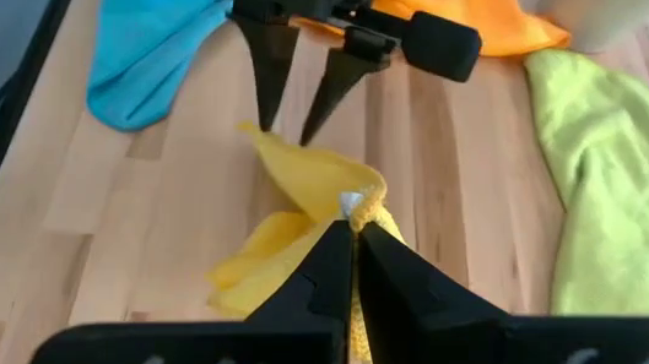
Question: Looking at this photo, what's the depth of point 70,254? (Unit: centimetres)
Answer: 30.6 centimetres.

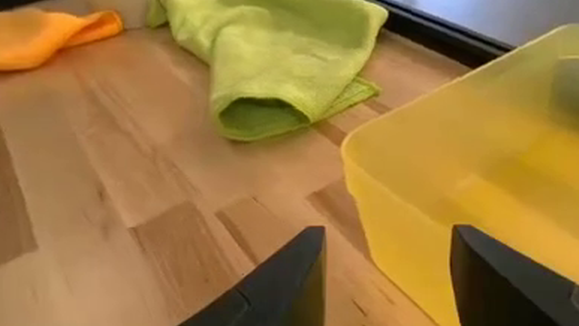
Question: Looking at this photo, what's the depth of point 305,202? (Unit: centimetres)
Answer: 27.9 centimetres.

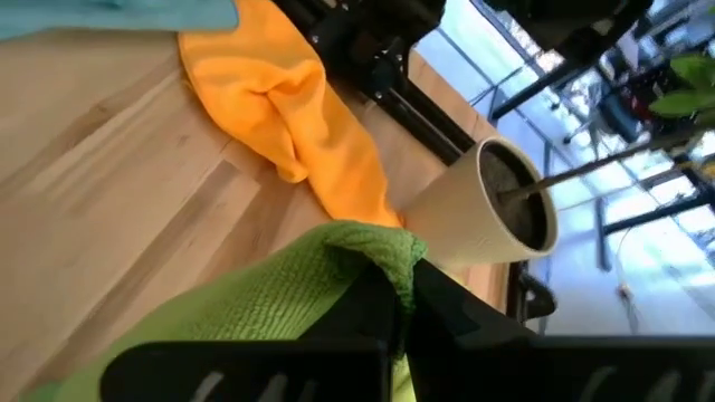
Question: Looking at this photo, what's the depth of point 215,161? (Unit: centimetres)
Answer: 34.1 centimetres.

